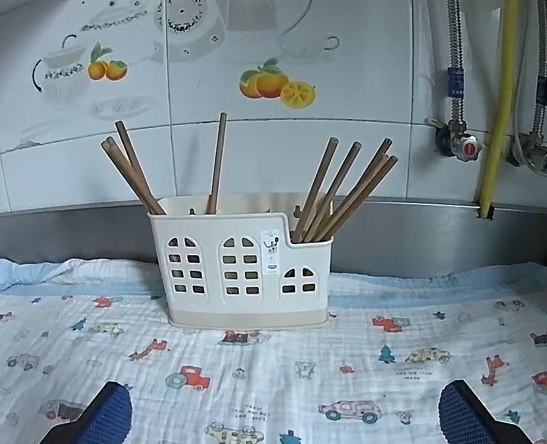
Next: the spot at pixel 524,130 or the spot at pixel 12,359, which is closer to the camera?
Pretty sure it's the spot at pixel 12,359.

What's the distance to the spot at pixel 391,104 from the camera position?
Somewhere near 48.6 cm.

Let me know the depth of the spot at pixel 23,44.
47.2 cm from the camera.

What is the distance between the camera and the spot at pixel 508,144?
Depth: 48.2 cm.

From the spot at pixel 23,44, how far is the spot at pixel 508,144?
Looks like 75.9 cm.

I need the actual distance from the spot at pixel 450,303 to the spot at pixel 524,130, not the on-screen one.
roughly 27.8 cm

